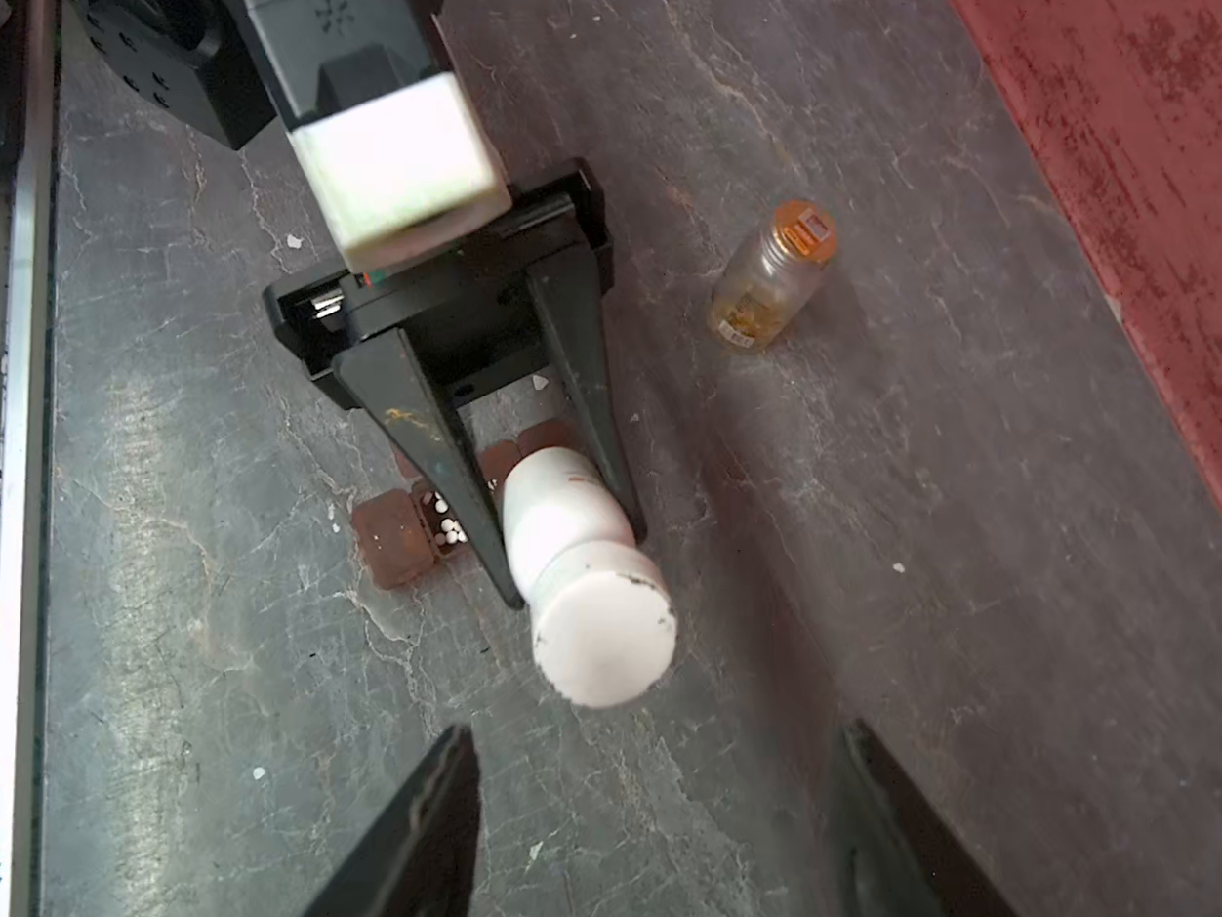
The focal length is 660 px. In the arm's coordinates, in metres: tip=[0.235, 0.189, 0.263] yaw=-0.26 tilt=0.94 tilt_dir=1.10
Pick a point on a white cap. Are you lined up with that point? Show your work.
White cap: at (604, 636)
Going straight down, the gripper lands at: (491, 740)
Error right in the picture ≈ 0.005 m
Error up in the picture ≈ 0.021 m
Picture right, in the arm's axes = (cos(yaw), sin(yaw)) = (cos(-0.26), sin(-0.26)) = (0.966, -0.257)
Picture up, in the arm's axes = (-sin(yaw), cos(yaw)) = (0.257, 0.966)
Move = error right × picture right + error up × picture up = 0.005 × (0.966, -0.257) + 0.021 × (0.257, 0.966) = (0.010, 0.019) m
New position = tip + move = (0.235, 0.189) + (0.010, 0.019) = (0.245, 0.208) m
Distance to move = √(0.010² + 0.019²) = 0.021 m
Lined up (within 0.02 m)? 0.021 ≥ 0.02, so no
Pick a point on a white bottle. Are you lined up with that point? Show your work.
White bottle: at (570, 519)
Going straight down, the gripper lands at: (491, 740)
Error right in the picture ≈ -0.001 m
Error up in the picture ≈ 0.049 m
Picture right, in the arm's axes = (cos(yaw), sin(yaw)) = (cos(-0.26), sin(-0.26)) = (0.966, -0.257)
Picture up, in the arm's axes = (-sin(yaw), cos(yaw)) = (0.257, 0.966)
Move = error right × picture right + error up × picture up = -0.001 × (0.966, -0.257) + 0.049 × (0.257, 0.966) = (0.012, 0.048) m
New position = tip + move = (0.235, 0.189) + (0.012, 0.048) = (0.247, 0.237) m
Distance to move = √(0.012² + 0.048²) = 0.049 m
Lined up (within 0.02 m)? 0.049 ≥ 0.02, so no
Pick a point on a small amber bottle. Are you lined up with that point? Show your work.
Small amber bottle: at (773, 276)
Going straight down, the gripper lands at: (491, 740)
Error right in the picture ≈ 0.126 m
Error up in the picture ≈ 0.212 m
Picture right, in the arm's axes = (cos(yaw), sin(yaw)) = (cos(-0.26), sin(-0.26)) = (0.966, -0.257)
Picture up, in the arm's axes = (-sin(yaw), cos(yaw)) = (0.257, 0.966)
Move = error right × picture right + error up × picture up = 0.126 × (0.966, -0.257) + 0.212 × (0.257, 0.966) = (0.176, 0.172) m
New position = tip + move = (0.235, 0.189) + (0.176, 0.172) = (0.411, 0.361) m
Distance to move = √(0.176² + 0.172²) = 0.246 m
Lined up (within 0.02 m)? 0.246 ≥ 0.02, so no
